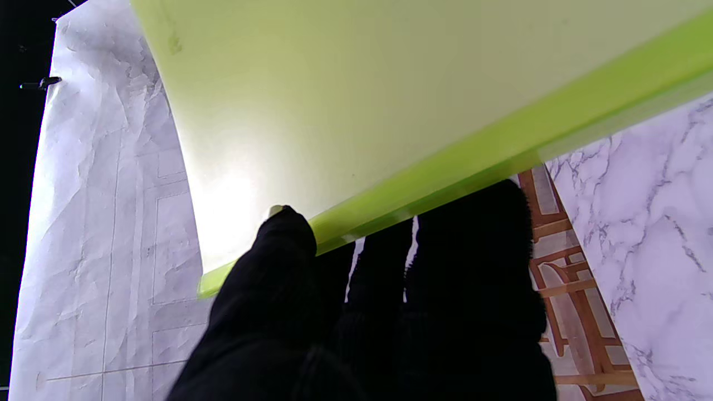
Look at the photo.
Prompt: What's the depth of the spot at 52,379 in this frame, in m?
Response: approx. 0.575 meters

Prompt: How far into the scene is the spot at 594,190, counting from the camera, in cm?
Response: approx. 34.0 centimeters

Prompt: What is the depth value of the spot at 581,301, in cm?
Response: approx. 46.1 centimeters

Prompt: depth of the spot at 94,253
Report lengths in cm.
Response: approx. 63.3 centimeters

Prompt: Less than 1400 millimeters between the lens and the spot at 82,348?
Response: yes

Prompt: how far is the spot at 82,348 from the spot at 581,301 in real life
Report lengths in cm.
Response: approx. 88.7 centimeters

